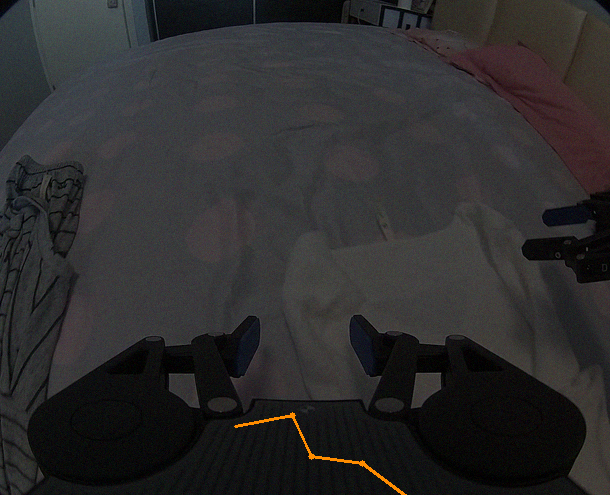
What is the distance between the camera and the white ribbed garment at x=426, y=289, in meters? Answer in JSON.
{"answer_m": 0.238}

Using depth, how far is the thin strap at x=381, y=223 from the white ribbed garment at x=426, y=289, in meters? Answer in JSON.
{"answer_m": 0.081}

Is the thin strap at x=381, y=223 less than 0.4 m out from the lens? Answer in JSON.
{"answer": true}

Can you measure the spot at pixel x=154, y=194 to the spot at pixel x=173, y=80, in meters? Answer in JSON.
{"answer_m": 0.426}

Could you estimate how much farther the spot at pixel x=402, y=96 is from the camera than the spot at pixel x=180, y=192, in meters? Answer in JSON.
{"answer_m": 0.200}

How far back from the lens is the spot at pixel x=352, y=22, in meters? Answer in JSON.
{"answer_m": 1.450}

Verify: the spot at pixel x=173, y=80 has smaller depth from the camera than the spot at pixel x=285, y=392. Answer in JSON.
{"answer": false}

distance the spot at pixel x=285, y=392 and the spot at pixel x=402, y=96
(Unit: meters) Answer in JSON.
{"answer_m": 0.557}

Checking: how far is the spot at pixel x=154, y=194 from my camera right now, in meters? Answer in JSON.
{"answer_m": 0.288}

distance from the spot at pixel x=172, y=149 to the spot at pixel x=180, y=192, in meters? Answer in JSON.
{"answer_m": 0.102}

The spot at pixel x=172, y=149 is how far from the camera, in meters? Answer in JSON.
{"answer_m": 0.341}

